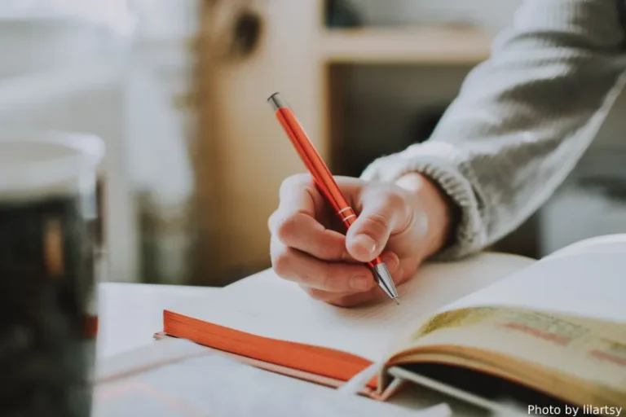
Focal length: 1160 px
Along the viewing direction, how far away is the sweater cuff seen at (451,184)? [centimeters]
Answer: 73.5 centimeters
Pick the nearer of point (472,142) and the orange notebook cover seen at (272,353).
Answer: the orange notebook cover seen at (272,353)
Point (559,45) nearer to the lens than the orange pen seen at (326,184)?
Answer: no
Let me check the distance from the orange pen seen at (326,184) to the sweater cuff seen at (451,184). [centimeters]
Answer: 11.5 centimeters
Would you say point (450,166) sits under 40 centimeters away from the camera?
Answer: no
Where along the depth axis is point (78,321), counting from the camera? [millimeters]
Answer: 438 millimeters
